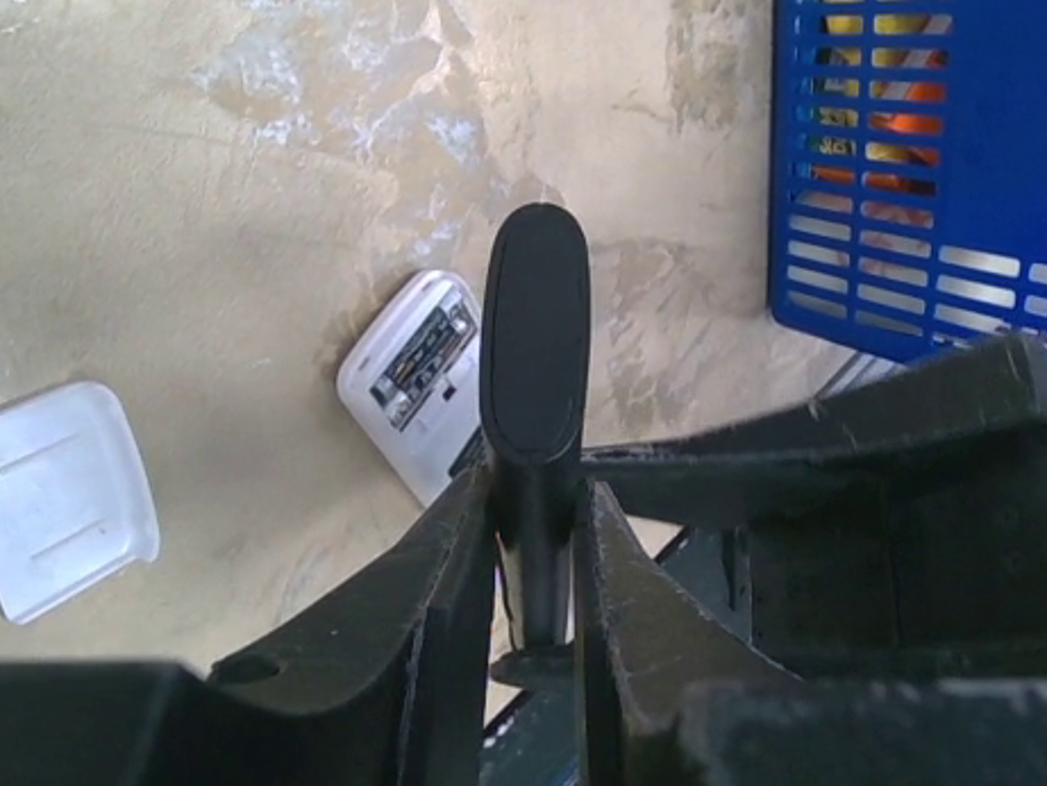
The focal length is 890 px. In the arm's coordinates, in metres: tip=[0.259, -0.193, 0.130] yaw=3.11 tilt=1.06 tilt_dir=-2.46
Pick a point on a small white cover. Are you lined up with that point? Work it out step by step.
Small white cover: pixel (46, 471)
Going straight down, the gripper lands at: (148, 373)
Gap right in the image ~ -0.027 m
Gap up in the image ~ -0.017 m
Image right, in the arm's axes = (cos(yaw), sin(yaw)) = (cos(3.11), sin(3.11)) = (-1.000, 0.032)
Image up, in the arm's axes = (-sin(yaw), cos(yaw)) = (-0.032, -1.000)
Move = gap right * image right + gap up * image up = -0.027 * (-1.000, 0.032) + (-0.017) * (-0.032, -1.000) = (0.028, 0.016) m
Target = tip + move = (0.259, -0.193) + (0.028, 0.016) = (0.287, -0.177) m
Distance to move = sqrt(0.028**2 + 0.016**2) = 0.032 m
Lined up (within 0.02 m)? 0.032 >= 0.02, so no
